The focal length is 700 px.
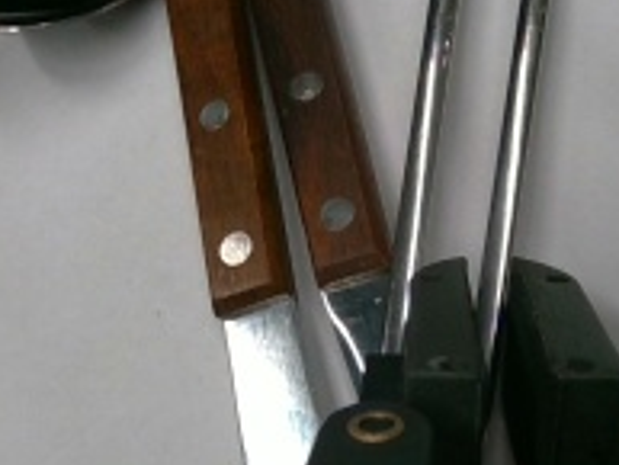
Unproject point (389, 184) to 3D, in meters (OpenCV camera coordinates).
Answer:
(0.015, -0.009, 0.128)

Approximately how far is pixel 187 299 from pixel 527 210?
0.063m

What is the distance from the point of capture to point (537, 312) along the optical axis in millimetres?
78

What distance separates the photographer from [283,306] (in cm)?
11.7

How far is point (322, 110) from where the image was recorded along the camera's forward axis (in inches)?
4.96

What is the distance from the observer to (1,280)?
0.147 metres

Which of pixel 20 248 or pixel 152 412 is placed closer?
pixel 152 412

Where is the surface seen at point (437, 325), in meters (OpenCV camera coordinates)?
(0.015, 0.011, 0.081)

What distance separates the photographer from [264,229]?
0.120 metres

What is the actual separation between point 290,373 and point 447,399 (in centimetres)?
4.9

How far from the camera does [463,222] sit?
0.121 m

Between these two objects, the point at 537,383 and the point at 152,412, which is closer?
the point at 537,383

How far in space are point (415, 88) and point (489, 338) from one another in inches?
2.39

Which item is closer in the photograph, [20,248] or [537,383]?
[537,383]

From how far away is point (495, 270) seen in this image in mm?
103

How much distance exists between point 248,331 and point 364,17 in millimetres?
70

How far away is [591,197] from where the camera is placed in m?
0.115
